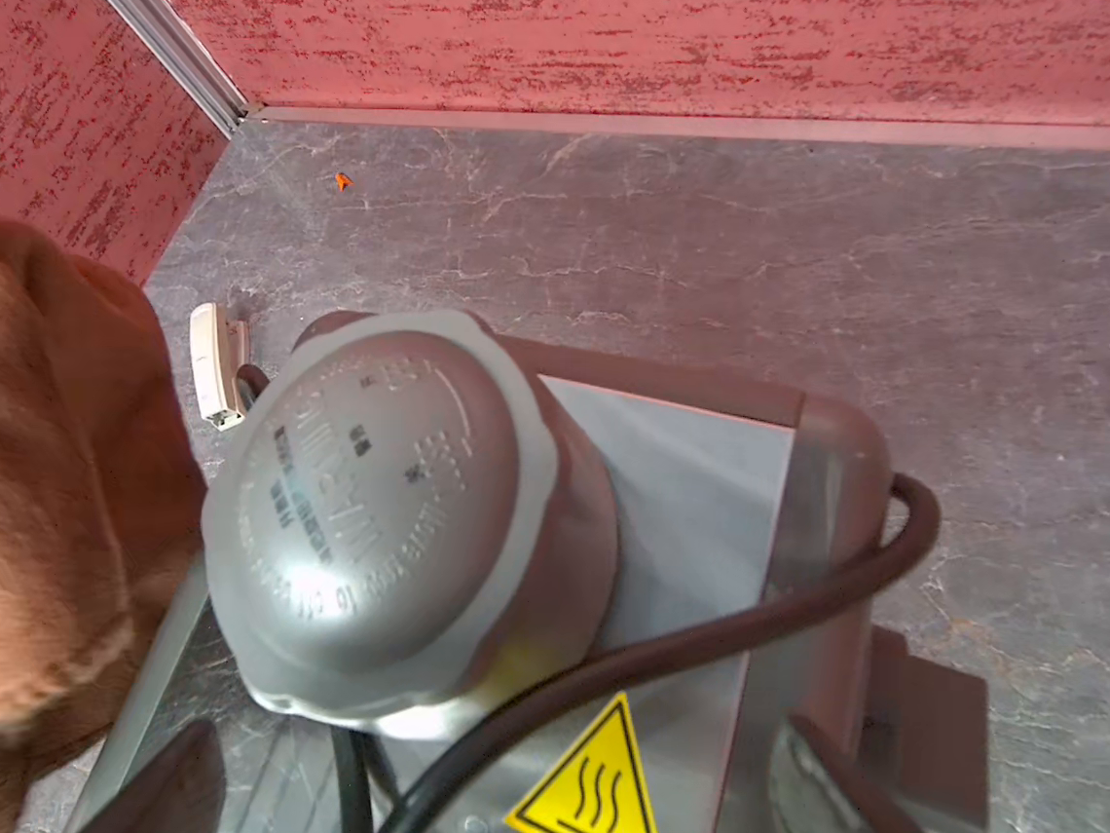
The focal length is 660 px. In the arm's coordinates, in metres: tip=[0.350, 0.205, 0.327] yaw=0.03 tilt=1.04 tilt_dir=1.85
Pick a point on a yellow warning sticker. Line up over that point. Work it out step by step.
Yellow warning sticker: at (585, 810)
Going straight down, the gripper lands at: (497, 765)
Error right in the image ~ 0.003 m
Error up in the image ~ -0.006 m
Image right, in the arm's axes = (cos(yaw), sin(yaw)) = (cos(0.03), sin(0.03)) = (1.000, 0.030)
Image up, in the arm's axes = (-sin(yaw), cos(yaw)) = (-0.030, 1.000)
Move = error right * image right + error up * image up = 0.003 * (1.000, 0.030) + (-0.006) * (-0.030, 1.000) = (0.003, -0.006) m
New position = tip + move = (0.350, 0.205) + (0.003, -0.006) = (0.353, 0.199) m
Length of the move = sqrt(0.003**2 + (-0.006)**2) = 0.007 m
Lined up to begin with (within 0.02 m)? 0.007 < 0.02, so yes
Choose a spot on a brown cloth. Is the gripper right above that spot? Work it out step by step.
Brown cloth: at (1, 424)
Going straight down, the gripper lands at: (497, 765)
Error right in the image ~ -0.096 m
Error up in the image ~ 0.056 m
Image right, in the arm's axes = (cos(yaw), sin(yaw)) = (cos(0.03), sin(0.03)) = (1.000, 0.030)
Image up, in the arm's axes = (-sin(yaw), cos(yaw)) = (-0.030, 1.000)
Move = error right * image right + error up * image up = -0.096 * (1.000, 0.030) + 0.056 * (-0.030, 1.000) = (-0.098, 0.053) m
New position = tip + move = (0.350, 0.205) + (-0.098, 0.053) = (0.252, 0.258) m
Length of the move = sqrt((-0.098)**2 + 0.053**2) = 0.111 m
Lined up (within 0.02 m)? 0.111 >= 0.02, so no
